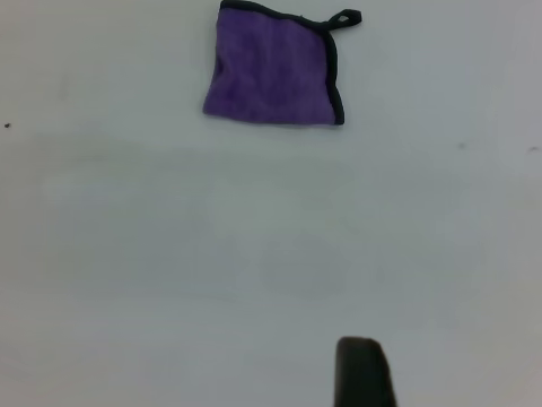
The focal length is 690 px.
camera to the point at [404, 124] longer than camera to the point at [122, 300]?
Yep.

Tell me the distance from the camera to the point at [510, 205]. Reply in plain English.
Depth: 54.7 centimeters.

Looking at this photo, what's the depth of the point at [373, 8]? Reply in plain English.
It's roughly 63.9 centimeters from the lens.

